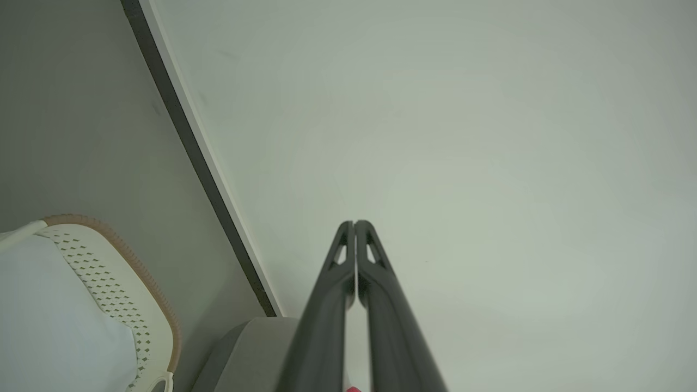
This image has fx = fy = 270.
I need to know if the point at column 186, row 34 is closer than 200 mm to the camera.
no
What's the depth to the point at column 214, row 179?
The camera sees the point at column 214, row 179 at a depth of 694 mm.
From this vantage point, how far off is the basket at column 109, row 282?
The z-distance from the camera to the basket at column 109, row 282 is 371 mm.
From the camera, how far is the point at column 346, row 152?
The camera is separated from the point at column 346, row 152 by 642 mm.
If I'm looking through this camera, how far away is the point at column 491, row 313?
Along the camera's viewing axis, the point at column 491, row 313 is 892 mm out.
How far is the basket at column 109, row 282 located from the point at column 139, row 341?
The point at column 139, row 341 lies at a distance from the basket at column 109, row 282 of about 120 mm.
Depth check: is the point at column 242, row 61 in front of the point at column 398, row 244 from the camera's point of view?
yes
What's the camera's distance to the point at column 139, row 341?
Seen from the camera, the point at column 139, row 341 lies at a depth of 418 mm.
